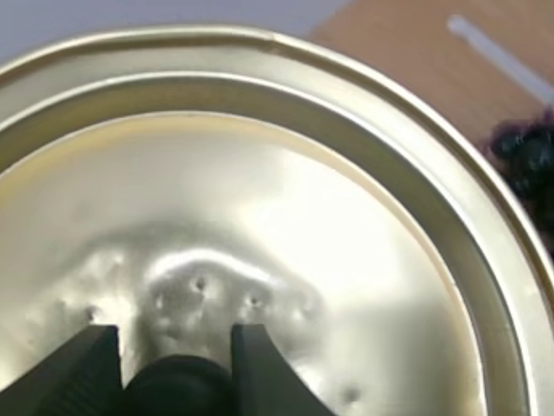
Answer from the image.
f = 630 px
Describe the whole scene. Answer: A shiny, pale gold round metal object with a raised rim fills most of the view, with dents and small marks on its surface. Dark gripper parts show at the bottom edge. Behind it are a brown surface, a greyish area, a pale thin strip and a cluster of dark, shiny round shapes at the right.
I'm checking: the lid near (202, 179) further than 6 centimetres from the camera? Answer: yes
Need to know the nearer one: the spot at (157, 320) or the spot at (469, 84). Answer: the spot at (157, 320)
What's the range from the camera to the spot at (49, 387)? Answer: 9.1 centimetres
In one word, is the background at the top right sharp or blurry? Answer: Blurry
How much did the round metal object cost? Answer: The photo can't show what it cost, so I can't tell.
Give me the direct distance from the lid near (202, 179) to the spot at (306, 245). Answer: 2.9 centimetres
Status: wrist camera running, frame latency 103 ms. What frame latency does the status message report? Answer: 103 ms
